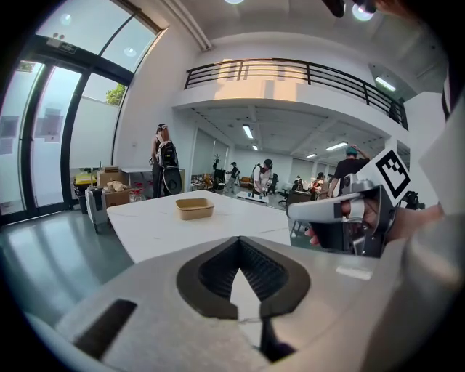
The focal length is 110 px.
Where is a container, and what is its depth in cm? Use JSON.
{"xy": [187, 212], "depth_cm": 40.4}
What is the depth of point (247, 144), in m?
4.765
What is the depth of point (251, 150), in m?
4.970
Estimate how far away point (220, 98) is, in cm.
192.3
